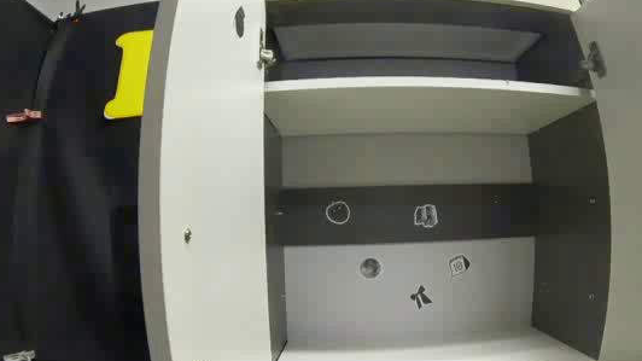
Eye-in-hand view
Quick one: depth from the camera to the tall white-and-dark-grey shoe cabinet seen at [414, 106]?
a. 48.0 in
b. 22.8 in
b
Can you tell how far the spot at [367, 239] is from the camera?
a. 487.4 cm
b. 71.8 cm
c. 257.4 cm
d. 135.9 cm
b
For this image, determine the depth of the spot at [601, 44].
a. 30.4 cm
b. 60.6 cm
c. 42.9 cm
c
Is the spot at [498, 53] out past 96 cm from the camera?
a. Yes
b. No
b
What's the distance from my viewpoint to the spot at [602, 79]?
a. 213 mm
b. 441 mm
b
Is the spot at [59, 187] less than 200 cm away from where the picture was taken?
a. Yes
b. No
a
